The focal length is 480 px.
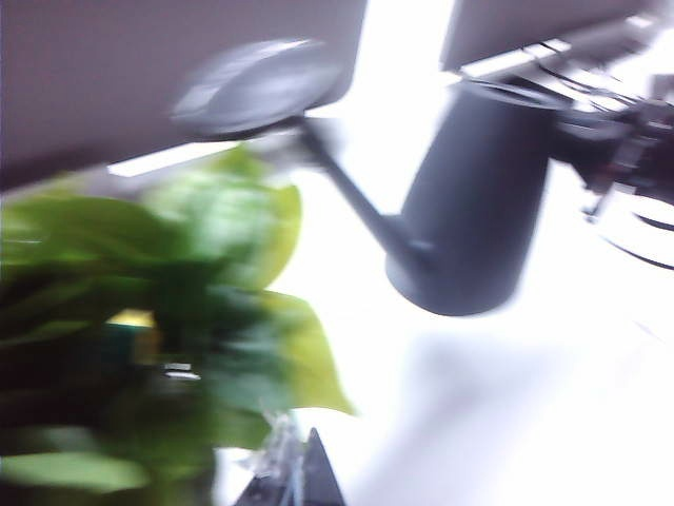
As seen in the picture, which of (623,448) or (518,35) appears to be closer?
(623,448)

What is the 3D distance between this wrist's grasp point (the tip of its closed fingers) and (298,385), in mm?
107

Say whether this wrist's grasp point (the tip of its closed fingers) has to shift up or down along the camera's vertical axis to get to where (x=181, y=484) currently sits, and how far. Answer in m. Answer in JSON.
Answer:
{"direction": "down", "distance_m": 0.042}

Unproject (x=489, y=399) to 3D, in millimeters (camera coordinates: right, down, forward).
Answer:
(136, 138, 456)

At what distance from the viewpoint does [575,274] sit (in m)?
0.598

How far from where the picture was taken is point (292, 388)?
0.638 feet

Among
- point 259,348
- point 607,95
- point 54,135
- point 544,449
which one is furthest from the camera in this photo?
point 607,95

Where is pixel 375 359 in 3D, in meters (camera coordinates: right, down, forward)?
(0.029, 0.105, 0.475)

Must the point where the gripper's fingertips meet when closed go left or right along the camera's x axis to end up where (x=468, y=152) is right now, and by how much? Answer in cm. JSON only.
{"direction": "right", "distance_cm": 10.4}

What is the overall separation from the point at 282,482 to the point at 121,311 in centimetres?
14.1

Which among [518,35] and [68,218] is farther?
[518,35]

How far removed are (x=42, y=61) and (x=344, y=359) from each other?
1.405ft

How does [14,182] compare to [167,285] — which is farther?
[14,182]

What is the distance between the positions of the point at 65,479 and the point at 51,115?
0.504 metres

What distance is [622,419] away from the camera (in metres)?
0.455

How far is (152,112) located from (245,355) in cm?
50.4

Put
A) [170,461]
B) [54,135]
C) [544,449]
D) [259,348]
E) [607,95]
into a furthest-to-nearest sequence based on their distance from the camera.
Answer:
[607,95]
[54,135]
[544,449]
[259,348]
[170,461]

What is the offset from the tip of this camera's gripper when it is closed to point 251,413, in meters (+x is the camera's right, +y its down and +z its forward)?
(-0.027, 0.024, 0.091)

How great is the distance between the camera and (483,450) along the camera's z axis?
1.375ft

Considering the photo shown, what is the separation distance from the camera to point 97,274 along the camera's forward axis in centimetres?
19.2

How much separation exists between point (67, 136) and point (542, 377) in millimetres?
580

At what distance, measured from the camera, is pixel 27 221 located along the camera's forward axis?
0.602 feet

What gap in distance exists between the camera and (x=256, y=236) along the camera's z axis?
21.0 cm

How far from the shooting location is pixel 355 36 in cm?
73.8

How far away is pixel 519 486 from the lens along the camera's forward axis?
15.72 inches

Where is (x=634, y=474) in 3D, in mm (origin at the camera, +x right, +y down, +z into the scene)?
(251, 192, 415)

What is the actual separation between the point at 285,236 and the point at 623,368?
17.24 inches
